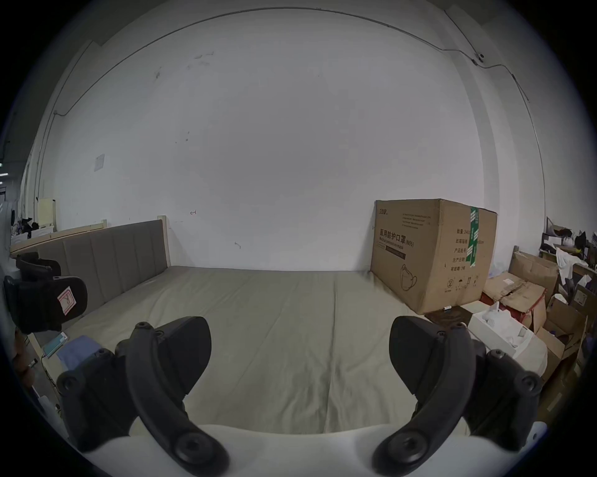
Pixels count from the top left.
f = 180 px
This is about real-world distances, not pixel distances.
- distance between the spot at pixel 345,163 and the spot at pixel 350,107: 42.7 cm.
- the spot at pixel 225,167 distance from viewpoint: 104.1 cm.
- the spot at pixel 225,167 to the spot at pixel 333,97 straight line: 88.8 cm.
- depth reading for the spot at pixel 333,97: 95.3 cm.
- camera depth of the spot at pixel 350,107: 96.8 cm.
